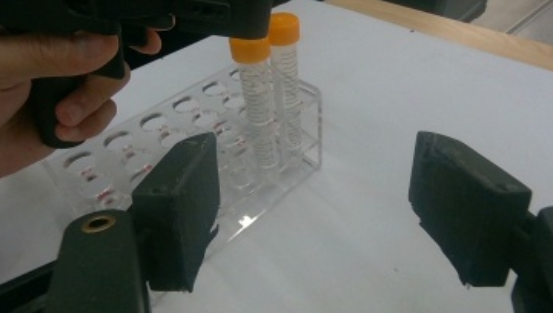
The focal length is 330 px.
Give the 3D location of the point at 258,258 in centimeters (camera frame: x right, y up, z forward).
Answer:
(-1.1, -6.6, 21.4)

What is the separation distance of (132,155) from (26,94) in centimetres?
5.8

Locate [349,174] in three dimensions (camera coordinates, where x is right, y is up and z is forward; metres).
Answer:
(0.057, -0.014, 0.256)

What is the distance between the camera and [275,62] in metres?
0.196

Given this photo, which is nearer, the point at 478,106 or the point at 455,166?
the point at 455,166

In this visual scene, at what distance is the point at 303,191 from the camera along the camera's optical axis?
0.818 ft

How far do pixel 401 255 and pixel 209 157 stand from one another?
0.524 feet

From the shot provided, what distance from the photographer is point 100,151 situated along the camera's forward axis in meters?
0.201

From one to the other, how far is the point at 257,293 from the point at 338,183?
0.100 meters

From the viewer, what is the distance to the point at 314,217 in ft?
0.760

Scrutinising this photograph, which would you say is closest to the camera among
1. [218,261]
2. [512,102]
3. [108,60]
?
[108,60]

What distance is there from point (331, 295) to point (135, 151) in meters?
0.142

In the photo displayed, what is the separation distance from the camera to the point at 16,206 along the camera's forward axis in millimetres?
267

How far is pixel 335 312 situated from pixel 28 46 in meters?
0.191

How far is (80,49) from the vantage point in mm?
134

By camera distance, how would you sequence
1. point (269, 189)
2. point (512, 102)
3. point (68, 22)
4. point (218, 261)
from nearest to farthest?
1. point (68, 22)
2. point (218, 261)
3. point (269, 189)
4. point (512, 102)

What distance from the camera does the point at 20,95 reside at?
0.501 feet

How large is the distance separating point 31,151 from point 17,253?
0.098m

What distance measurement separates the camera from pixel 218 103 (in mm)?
223

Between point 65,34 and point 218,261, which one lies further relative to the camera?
point 218,261

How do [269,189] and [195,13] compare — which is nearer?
[195,13]

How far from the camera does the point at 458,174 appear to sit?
79 mm

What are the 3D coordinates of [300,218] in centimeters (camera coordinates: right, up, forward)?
(1.7, -4.3, 23.2)
